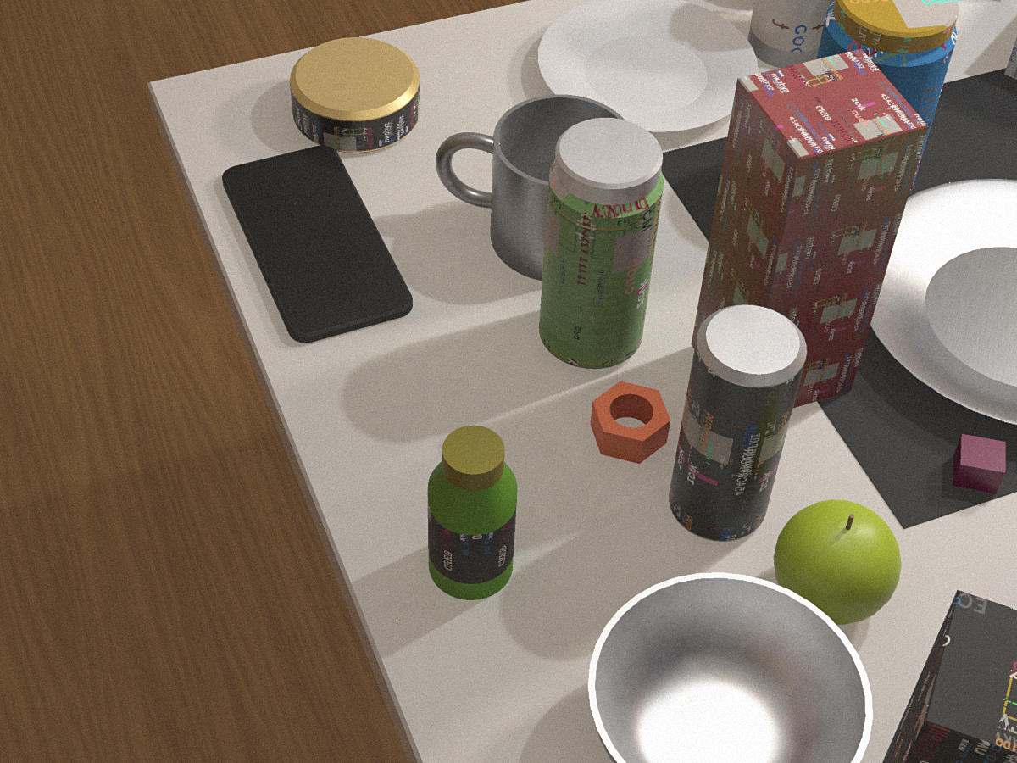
the plate at (648, 60) depth	44 inches.
foreground pick, the point at (208, 278) vs the point at (628, 680)	The point at (628, 680).
estimated depth of the jar at (599, 242)	33 inches.
distance between the point at (169, 74) and the jar at (599, 242)	59 inches.
the block at (979, 464) depth from viewpoint	34 inches.
